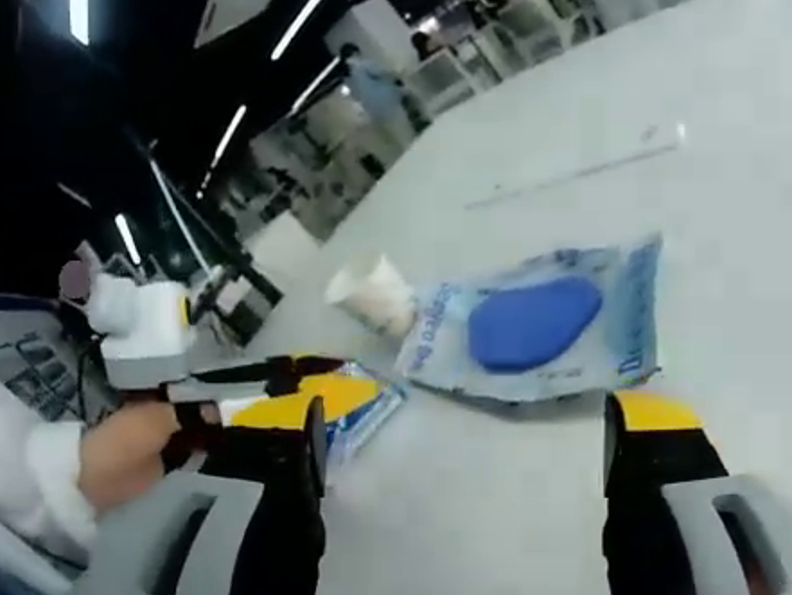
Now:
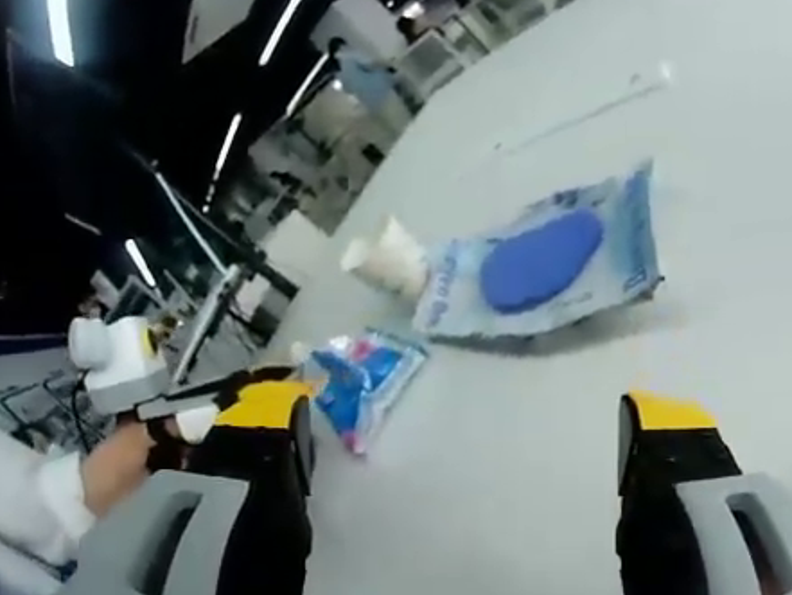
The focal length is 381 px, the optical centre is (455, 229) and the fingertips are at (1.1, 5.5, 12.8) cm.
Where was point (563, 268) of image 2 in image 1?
[555, 335]
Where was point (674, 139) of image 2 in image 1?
[683, 208]
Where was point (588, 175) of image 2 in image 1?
[590, 235]
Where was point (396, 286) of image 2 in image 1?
[380, 325]
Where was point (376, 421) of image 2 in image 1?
[346, 458]
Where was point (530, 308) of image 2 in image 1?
[518, 371]
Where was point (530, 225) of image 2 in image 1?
[525, 281]
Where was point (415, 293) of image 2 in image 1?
[400, 333]
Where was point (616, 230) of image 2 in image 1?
[616, 305]
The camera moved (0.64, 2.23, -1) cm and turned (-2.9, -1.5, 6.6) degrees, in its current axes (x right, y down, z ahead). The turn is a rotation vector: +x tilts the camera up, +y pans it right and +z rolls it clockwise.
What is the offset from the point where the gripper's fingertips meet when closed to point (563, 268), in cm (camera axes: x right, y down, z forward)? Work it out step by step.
In image 1: (555, 335)
Lens distortion: too large to triangulate
Depth ≈ 23.4 cm
Right of the camera ≈ 6.8 cm
Down from the camera ≈ 2.5 cm
Offset = (right, down, depth) - fingertips = (6.8, 2.5, 23.4) - (1.1, 5.5, 12.8) = (5.7, -3.0, 10.6) cm
Is that point where the fingertips would close? no
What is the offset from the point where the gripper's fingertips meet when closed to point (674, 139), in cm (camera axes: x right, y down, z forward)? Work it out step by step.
In image 1: (683, 208)
Lens distortion: too large to triangulate
Depth ≈ 25.3 cm
Right of the camera ≈ 16.9 cm
Down from the camera ≈ -6.9 cm
Offset = (right, down, depth) - fingertips = (16.9, -6.9, 25.3) - (1.1, 5.5, 12.8) = (15.8, -12.4, 12.5) cm
Is that point where the fingertips would close? no
